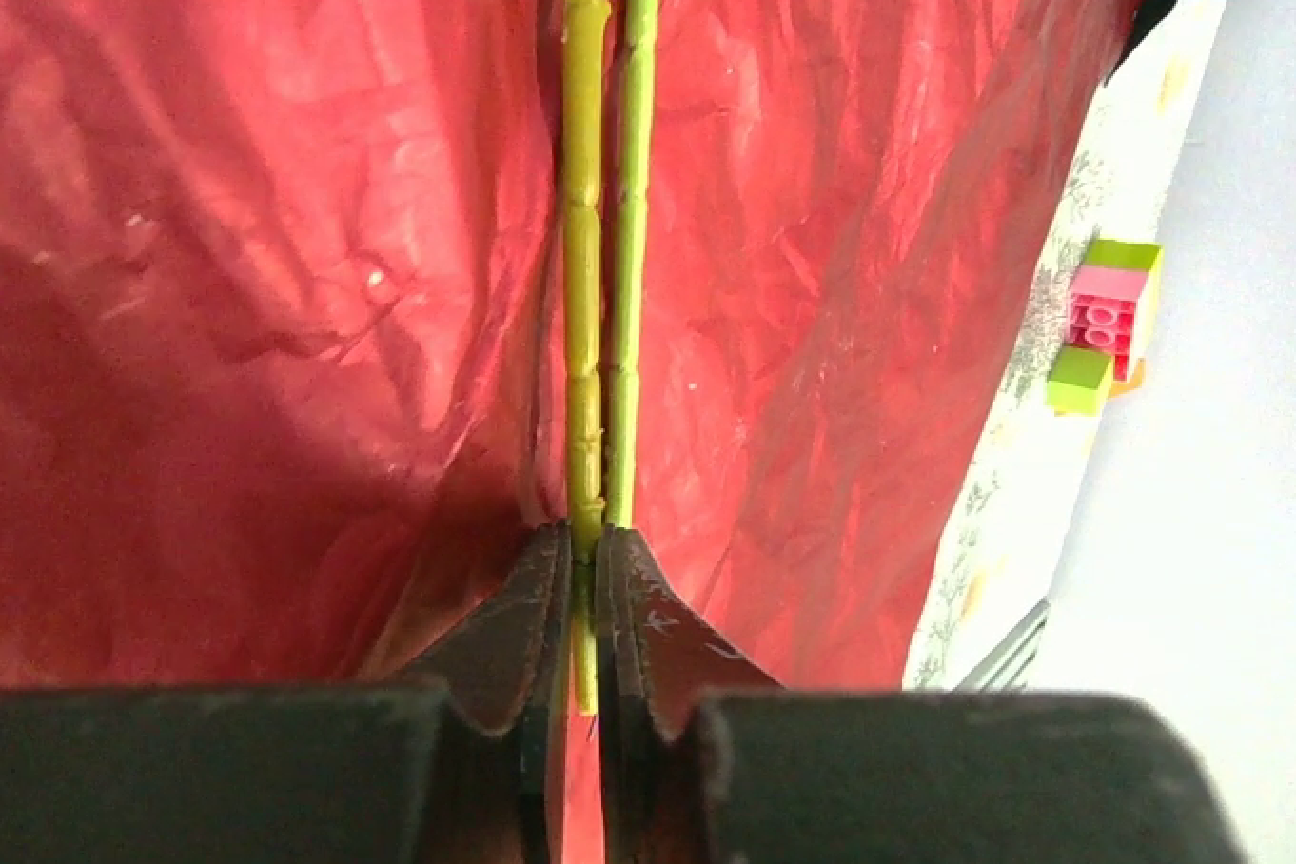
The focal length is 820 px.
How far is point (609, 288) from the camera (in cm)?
13.7
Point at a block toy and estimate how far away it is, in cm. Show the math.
Pixel: (1080, 373)
Endpoints: (1074, 414), (1086, 349)
Size in the image = √((1086 − 1074)² + (414 − 349)²) = 66 px
True size ≈ 3.5 cm
Distance = focal length × true size ÷ size in the image = 820 × 3.5 ÷ 66 = 43.5 cm
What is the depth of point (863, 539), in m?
0.27
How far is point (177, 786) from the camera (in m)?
0.03
